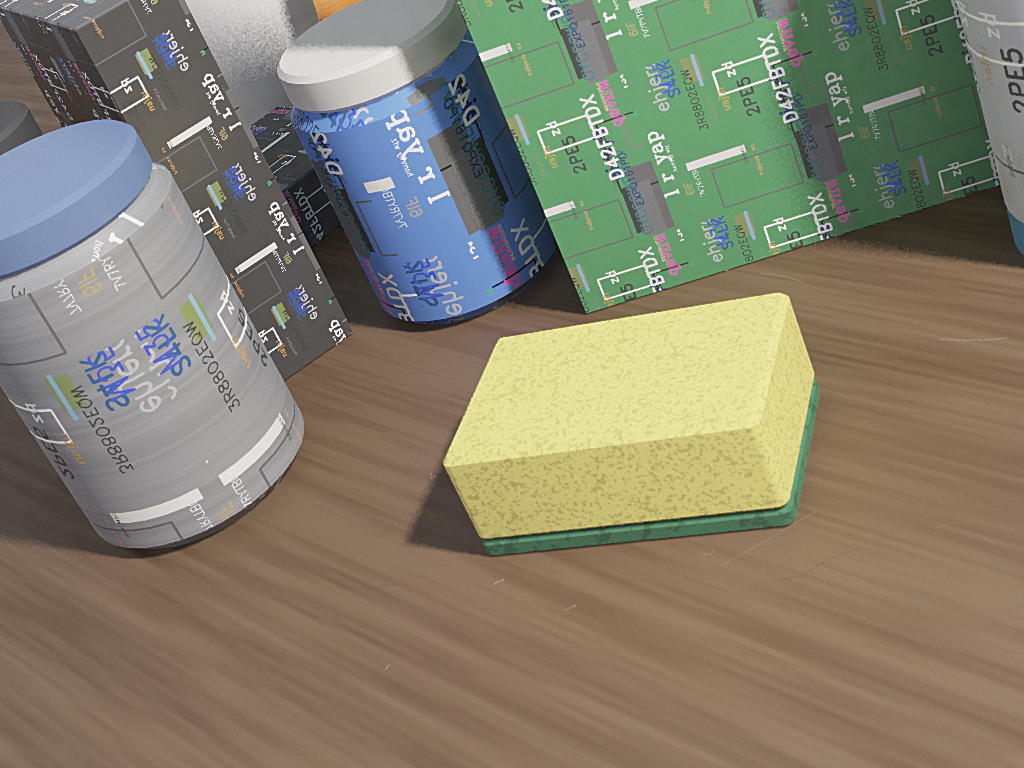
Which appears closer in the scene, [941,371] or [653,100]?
[941,371]

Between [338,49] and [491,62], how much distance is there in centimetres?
7.2

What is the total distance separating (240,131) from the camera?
0.599 metres

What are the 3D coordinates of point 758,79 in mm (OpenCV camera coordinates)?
(81, -100, 544)

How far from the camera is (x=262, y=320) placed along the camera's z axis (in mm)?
625

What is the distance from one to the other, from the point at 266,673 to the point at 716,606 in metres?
0.140

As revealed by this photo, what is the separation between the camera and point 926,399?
1.591 feet

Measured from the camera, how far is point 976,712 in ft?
1.262

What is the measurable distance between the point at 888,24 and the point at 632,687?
237mm

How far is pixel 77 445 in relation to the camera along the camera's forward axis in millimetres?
543

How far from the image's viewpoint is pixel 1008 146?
0.497 metres

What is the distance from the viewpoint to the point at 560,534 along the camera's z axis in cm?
48.7

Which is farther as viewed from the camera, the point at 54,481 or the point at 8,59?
the point at 8,59

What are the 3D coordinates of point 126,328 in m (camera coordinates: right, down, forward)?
(-0.122, -0.018, 0.522)

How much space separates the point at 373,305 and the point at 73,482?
153 millimetres

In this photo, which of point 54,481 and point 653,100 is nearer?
point 653,100

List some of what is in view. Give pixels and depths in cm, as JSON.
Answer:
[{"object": "sponge", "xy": [639, 429], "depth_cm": 45.8}]

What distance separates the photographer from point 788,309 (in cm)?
48.5
